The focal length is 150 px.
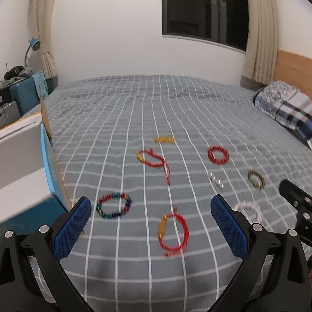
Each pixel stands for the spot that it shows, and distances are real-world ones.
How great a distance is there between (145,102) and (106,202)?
2.043 ft

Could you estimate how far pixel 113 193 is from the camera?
28.2cm

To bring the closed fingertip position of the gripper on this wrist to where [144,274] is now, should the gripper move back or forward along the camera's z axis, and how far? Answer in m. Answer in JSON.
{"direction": "forward", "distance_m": 0.029}

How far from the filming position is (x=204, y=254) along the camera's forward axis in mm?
183

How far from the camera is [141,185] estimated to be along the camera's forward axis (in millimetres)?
301

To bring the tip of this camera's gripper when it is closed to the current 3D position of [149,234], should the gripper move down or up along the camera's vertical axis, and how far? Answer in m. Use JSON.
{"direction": "down", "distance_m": 0.092}

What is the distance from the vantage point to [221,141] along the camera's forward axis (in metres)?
0.458

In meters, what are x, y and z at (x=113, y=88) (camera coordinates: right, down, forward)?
(-0.294, -0.474, 0.925)

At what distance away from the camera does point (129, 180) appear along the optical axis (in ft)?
1.022

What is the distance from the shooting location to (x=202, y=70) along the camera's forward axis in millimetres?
1089

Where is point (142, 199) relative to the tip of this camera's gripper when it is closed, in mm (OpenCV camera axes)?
(-21, 47, 146)

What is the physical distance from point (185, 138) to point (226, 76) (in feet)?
3.618

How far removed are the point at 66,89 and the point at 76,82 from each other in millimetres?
149

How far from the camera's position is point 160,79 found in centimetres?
102.2

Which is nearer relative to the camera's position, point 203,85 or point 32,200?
point 32,200

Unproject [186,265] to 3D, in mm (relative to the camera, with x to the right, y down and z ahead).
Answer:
(47, 161, 169)

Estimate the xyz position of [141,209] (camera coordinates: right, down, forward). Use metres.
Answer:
(-0.026, 0.098, 0.257)

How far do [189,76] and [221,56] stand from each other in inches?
14.71

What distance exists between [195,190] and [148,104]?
572mm

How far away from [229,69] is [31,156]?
1498 millimetres

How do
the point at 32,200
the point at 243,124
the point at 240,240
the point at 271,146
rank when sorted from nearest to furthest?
1. the point at 240,240
2. the point at 32,200
3. the point at 271,146
4. the point at 243,124

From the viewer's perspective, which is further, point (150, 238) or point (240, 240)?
point (150, 238)

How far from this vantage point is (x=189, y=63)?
1.050 meters

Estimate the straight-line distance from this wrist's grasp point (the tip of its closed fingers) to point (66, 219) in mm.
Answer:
77

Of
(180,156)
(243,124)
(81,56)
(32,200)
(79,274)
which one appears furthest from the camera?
(81,56)

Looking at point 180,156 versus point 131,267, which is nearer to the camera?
point 131,267

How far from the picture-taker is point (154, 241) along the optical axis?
20.6 cm
